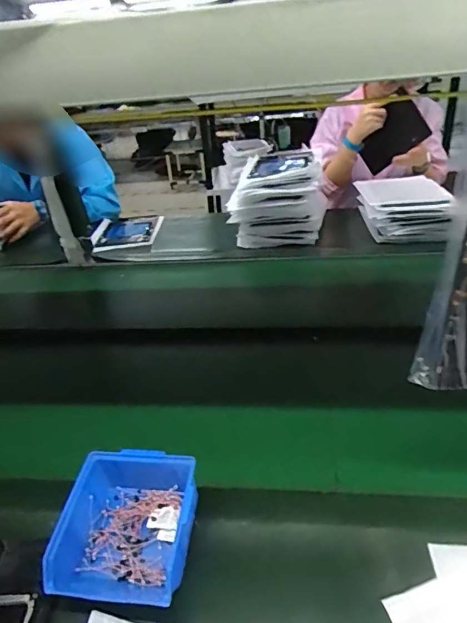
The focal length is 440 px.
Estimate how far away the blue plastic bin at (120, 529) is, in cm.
44.4
